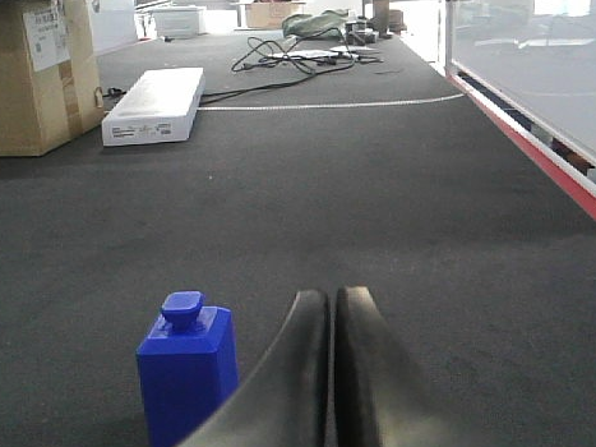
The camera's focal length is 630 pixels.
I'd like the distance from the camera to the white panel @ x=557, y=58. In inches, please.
Approx. 35.1 in
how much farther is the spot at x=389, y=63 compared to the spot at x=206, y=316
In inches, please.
Approx. 57.8 in
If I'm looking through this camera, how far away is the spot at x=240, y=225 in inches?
Approx. 27.9 in
